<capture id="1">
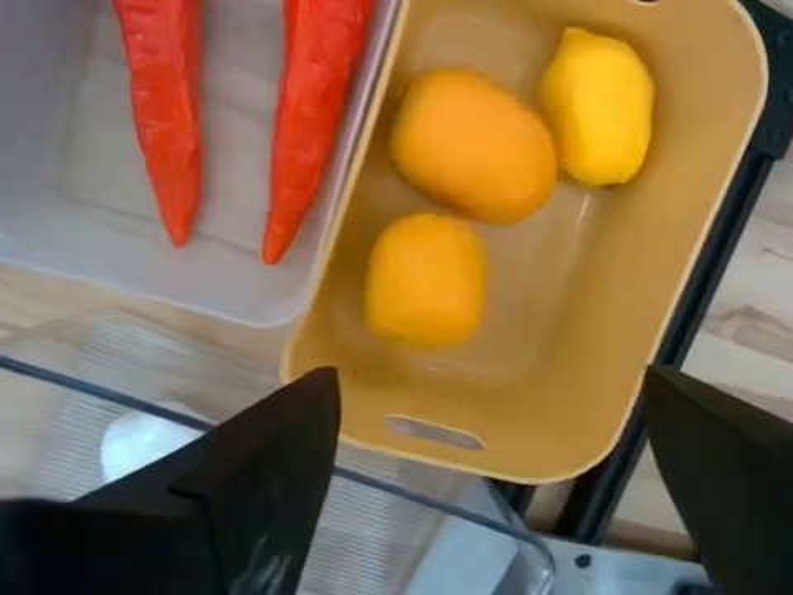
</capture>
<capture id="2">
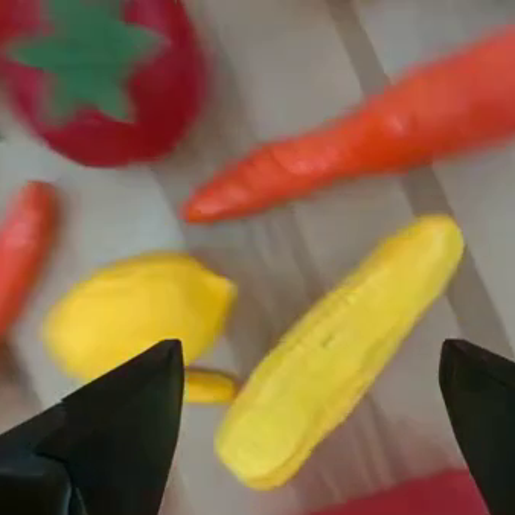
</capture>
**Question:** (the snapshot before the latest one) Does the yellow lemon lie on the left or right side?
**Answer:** right

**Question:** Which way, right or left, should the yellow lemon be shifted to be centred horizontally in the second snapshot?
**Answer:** right

